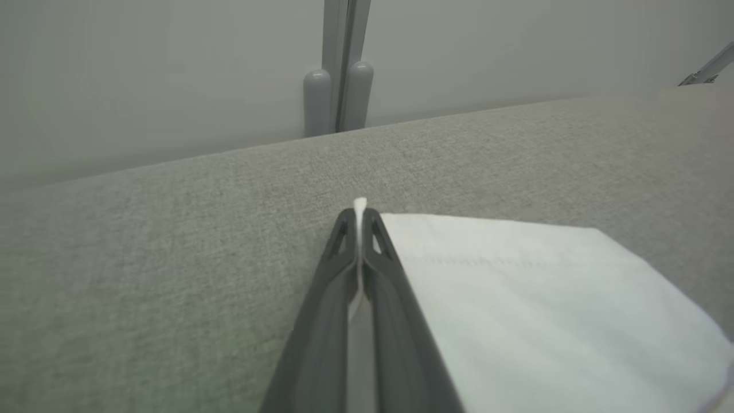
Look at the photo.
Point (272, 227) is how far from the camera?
Approx. 11.2cm
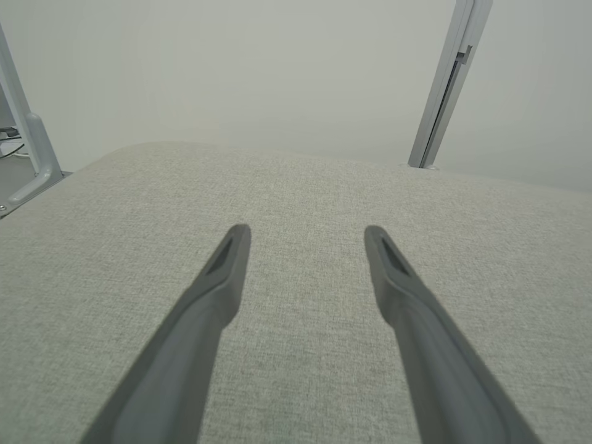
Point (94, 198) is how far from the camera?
Approx. 31.3cm
